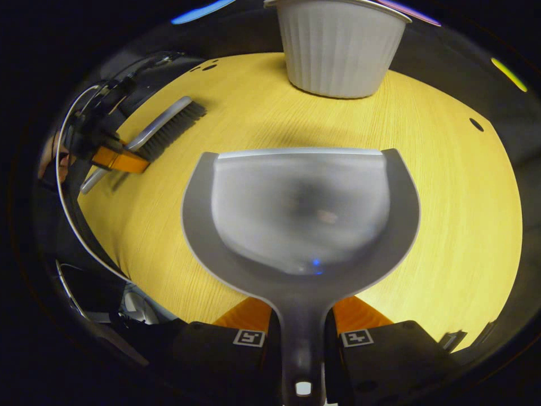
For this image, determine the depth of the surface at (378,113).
8.7in
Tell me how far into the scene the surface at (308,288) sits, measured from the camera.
4.6in
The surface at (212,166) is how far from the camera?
7.0in
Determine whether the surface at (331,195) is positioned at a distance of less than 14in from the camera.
Yep
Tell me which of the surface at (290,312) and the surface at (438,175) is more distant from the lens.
The surface at (438,175)
